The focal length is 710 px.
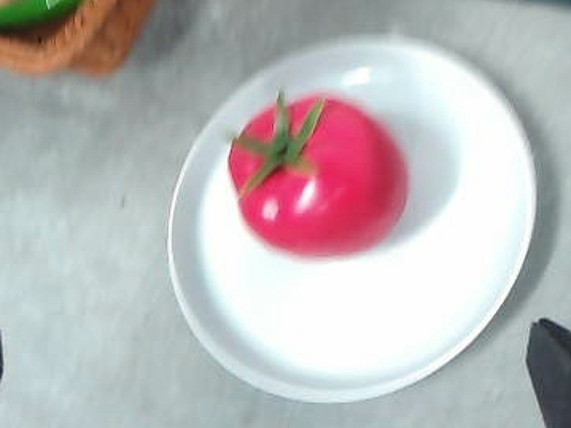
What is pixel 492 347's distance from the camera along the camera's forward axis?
0.316 m

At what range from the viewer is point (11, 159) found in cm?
48.2

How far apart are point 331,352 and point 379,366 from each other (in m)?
0.025

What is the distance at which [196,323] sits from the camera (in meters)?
0.361

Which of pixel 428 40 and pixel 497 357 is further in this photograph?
pixel 428 40

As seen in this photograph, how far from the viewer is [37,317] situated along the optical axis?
1.394ft

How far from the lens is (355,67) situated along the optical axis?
38.3 cm

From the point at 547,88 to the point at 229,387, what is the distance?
21.2 cm

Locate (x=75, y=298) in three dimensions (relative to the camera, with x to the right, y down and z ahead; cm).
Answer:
(-12.2, 4.9, 41.8)

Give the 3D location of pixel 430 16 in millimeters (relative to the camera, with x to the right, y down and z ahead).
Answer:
(79, -107, 387)

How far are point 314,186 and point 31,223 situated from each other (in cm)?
23.0

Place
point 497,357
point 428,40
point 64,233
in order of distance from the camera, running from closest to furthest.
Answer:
point 497,357 → point 428,40 → point 64,233

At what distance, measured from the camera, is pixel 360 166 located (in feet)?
1.002

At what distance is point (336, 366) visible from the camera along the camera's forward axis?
33.5cm

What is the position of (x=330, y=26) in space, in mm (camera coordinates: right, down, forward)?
(26, -109, 413)

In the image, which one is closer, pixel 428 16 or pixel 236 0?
pixel 428 16

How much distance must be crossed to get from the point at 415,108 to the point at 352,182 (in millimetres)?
82

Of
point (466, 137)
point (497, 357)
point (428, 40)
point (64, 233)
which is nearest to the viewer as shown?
point (497, 357)

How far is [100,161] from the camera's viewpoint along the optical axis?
1.471 ft

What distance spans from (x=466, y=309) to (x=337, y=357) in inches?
2.50

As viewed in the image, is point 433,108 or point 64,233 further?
point 64,233

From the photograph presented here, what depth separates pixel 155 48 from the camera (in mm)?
464

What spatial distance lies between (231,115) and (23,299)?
17.2 cm
